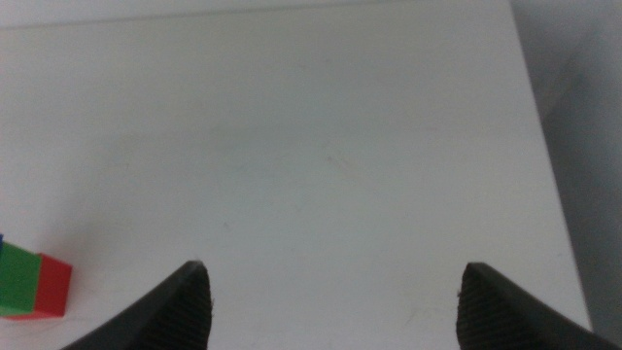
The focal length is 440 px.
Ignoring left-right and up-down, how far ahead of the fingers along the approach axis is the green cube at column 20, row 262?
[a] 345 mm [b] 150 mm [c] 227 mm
c
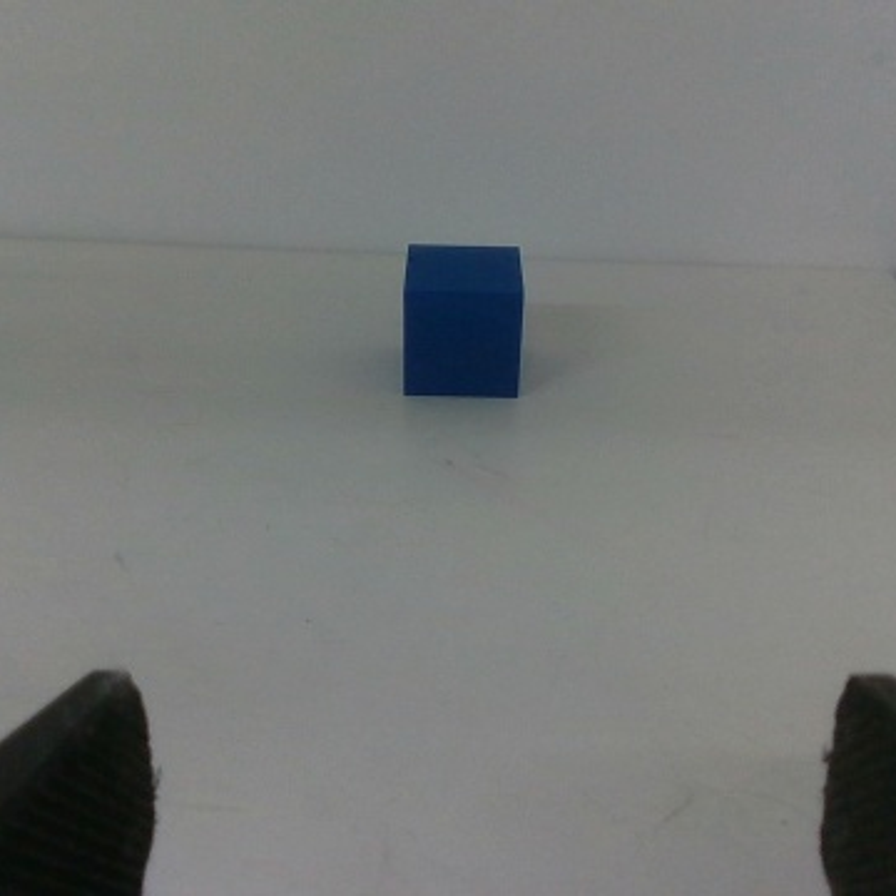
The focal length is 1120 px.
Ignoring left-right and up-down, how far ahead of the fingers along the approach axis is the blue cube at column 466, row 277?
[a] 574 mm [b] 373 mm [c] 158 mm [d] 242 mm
b
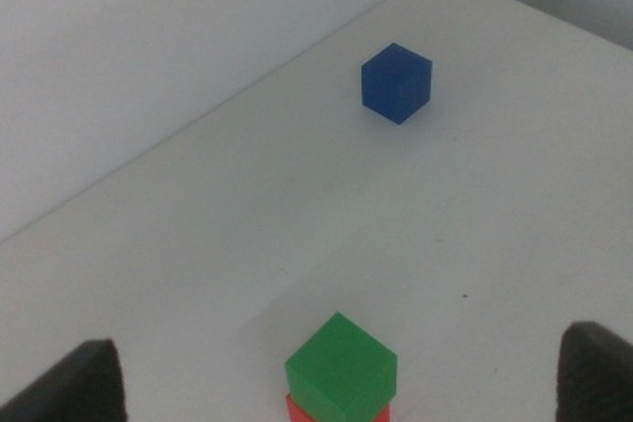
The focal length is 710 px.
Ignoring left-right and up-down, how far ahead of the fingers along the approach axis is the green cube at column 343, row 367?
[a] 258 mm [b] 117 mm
a
